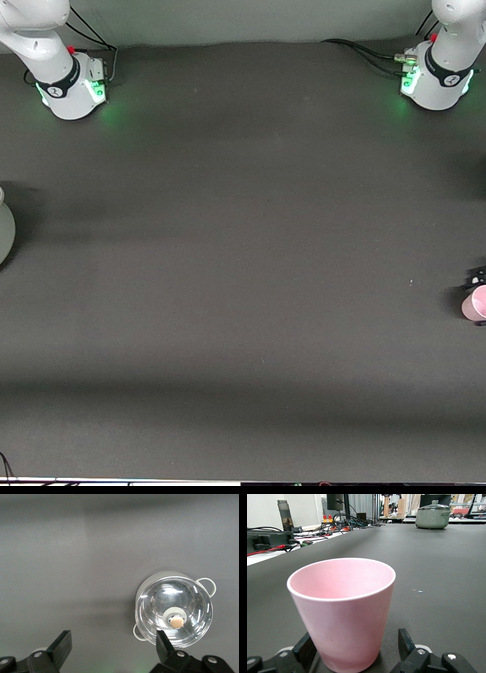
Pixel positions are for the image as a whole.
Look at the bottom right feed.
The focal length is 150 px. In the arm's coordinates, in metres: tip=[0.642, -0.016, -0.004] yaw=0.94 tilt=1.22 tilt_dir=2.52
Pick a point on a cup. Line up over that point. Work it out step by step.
Cup: pixel (344, 613)
Where the gripper would land: (358, 639)
Error right in the image ≈ 0.001 m
Error up in the image ≈ -0.059 m (measured parallel to the ground, though from here the point appears above the landing spot)
Image right, in the arm's axes = (cos(yaw), sin(yaw)) = (cos(0.94), sin(0.94)) = (0.590, 0.808)
Image up, in the arm's axes = (-sin(yaw), cos(yaw)) = (-0.808, 0.590)
Move = error right × image right + error up × image up = 0.001 × (0.590, 0.808) + (-0.059) × (-0.808, 0.590) = (0.048, -0.034) m
New position = tip + move = (0.642, -0.016) + (0.048, -0.034) = (0.690, -0.050) m
Distance to move = √(0.048² + (-0.034)²) = 0.059 m
Lined up before the move (within 0.02 m)? 0.059 ≥ 0.02, so no
